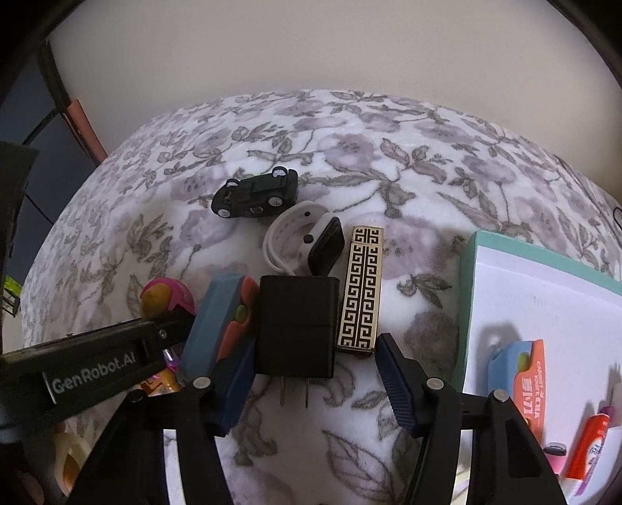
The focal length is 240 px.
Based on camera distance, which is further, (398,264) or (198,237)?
(198,237)

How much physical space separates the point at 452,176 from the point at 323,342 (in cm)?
18.8

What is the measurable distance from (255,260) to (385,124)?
0.726 ft

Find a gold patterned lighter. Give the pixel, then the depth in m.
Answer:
(360, 288), 0.129 m

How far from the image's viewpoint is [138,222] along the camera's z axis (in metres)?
0.214

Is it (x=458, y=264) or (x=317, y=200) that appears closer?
(x=458, y=264)

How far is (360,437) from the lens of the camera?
4.04 inches

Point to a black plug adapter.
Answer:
(297, 324)

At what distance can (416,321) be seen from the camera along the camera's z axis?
0.129 m

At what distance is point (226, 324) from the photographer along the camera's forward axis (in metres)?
0.108

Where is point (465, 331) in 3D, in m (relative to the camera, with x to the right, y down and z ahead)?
(0.072, 0.028, 0.096)

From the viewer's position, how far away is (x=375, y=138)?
0.222 meters

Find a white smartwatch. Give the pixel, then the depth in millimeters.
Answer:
(307, 243), 127 millimeters

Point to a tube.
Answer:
(587,447)

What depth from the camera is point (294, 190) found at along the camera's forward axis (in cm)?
16.3

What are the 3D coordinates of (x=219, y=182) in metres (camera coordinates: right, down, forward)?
(-0.097, -0.092, 0.215)

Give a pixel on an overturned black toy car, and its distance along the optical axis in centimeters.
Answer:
(257,194), 16.7 centimeters

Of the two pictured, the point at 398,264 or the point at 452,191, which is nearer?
the point at 398,264

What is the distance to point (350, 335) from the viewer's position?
0.117 metres

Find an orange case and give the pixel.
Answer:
[527,381]

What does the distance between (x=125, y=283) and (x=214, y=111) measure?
374 mm

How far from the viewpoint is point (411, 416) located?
6.1 cm

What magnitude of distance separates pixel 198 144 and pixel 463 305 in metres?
0.372
